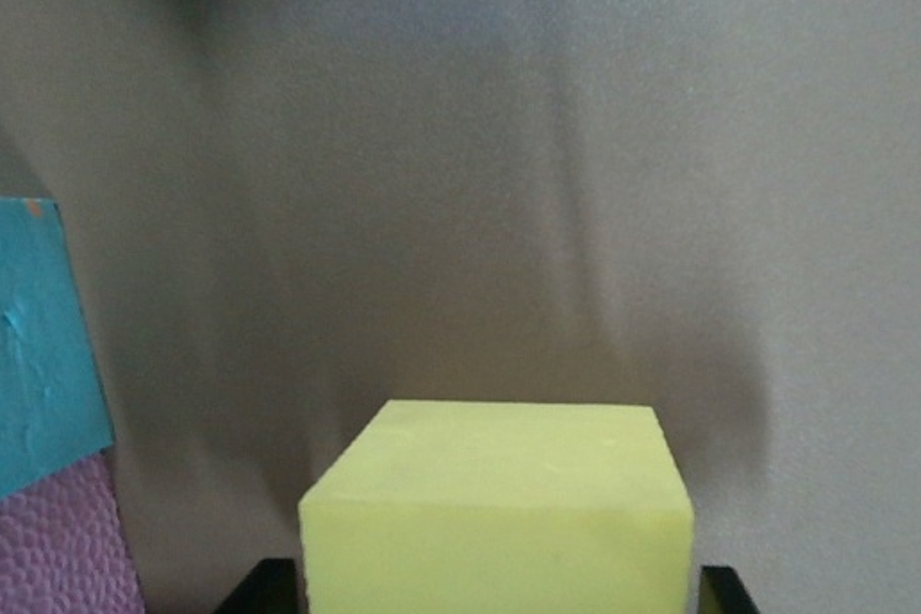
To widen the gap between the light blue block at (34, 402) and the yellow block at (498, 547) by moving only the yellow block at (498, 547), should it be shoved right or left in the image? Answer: right
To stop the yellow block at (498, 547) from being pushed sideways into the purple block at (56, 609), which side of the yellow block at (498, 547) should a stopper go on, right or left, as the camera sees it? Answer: left
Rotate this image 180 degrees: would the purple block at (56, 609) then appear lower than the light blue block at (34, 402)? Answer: no
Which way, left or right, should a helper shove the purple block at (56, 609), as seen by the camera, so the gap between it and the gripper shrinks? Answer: right
